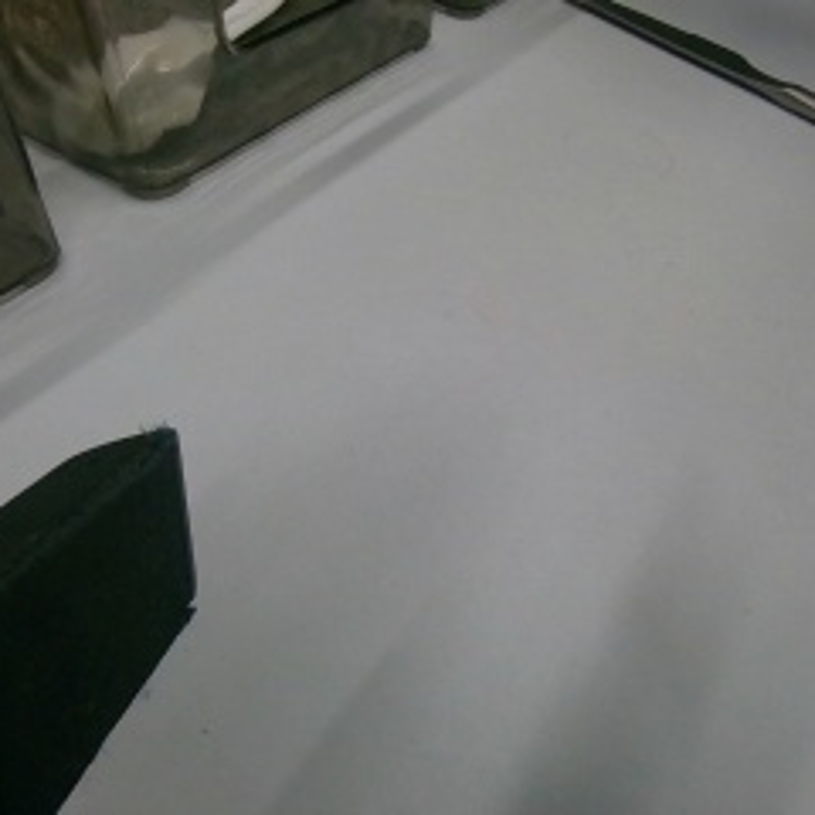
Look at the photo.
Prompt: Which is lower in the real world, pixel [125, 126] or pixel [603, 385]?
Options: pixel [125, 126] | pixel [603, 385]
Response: pixel [603, 385]

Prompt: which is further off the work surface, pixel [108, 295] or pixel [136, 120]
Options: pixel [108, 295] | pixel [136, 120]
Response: pixel [136, 120]

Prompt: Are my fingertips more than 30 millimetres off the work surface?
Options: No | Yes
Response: Yes

